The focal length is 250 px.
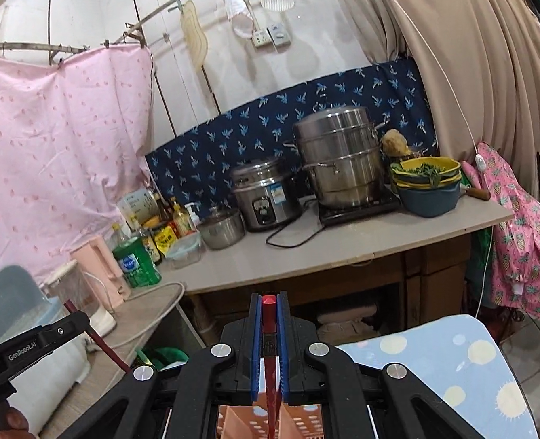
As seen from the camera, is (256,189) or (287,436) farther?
(256,189)

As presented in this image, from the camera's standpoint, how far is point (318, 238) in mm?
775

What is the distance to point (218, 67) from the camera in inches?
44.07

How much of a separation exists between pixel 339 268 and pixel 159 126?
1205 millimetres

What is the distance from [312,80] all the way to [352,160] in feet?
1.654

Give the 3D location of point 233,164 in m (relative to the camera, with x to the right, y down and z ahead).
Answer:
(-0.176, -0.269, 1.187)

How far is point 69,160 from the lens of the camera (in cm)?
75.4

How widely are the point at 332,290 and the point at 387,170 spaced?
0.467 metres

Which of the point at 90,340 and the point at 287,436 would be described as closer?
the point at 287,436

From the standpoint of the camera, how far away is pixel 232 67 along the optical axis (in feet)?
3.649

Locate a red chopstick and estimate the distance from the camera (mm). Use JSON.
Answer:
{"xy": [269, 312], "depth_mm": 113}

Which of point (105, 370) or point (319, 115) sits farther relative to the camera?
point (319, 115)

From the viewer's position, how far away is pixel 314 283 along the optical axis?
754mm

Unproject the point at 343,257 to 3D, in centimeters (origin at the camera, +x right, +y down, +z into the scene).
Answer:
(19.3, 9.6, 63.0)

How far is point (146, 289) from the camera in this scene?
75.3 cm

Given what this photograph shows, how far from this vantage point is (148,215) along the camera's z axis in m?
1.184

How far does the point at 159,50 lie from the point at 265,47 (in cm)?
61.8

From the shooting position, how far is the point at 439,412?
3.9cm
